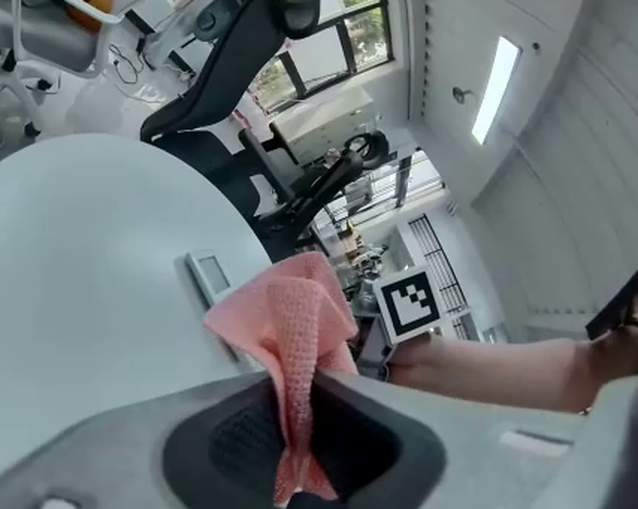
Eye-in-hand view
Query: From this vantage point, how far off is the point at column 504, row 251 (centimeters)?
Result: approx. 295.7 centimeters
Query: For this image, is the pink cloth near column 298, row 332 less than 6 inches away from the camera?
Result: yes
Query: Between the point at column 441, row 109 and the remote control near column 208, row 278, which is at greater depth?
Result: the point at column 441, row 109
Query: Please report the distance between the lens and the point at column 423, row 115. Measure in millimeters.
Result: approx. 3619 millimeters
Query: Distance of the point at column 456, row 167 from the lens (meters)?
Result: approx. 3.343 meters
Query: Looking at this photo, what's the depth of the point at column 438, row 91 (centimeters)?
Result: approx. 283.1 centimeters
